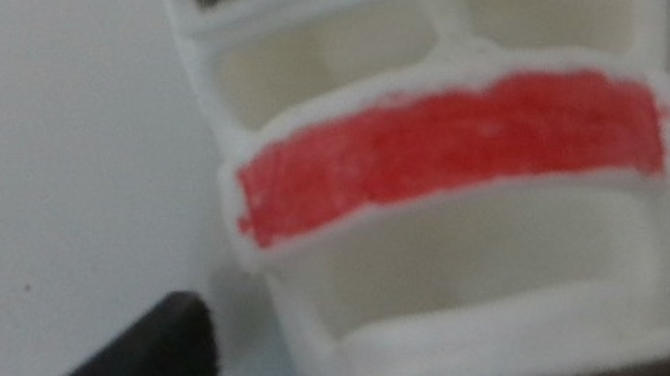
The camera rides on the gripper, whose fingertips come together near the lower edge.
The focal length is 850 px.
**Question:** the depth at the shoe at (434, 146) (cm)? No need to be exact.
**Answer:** 8 centimeters.

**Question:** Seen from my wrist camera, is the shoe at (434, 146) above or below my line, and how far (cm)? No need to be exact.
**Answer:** Up 4 centimeters.

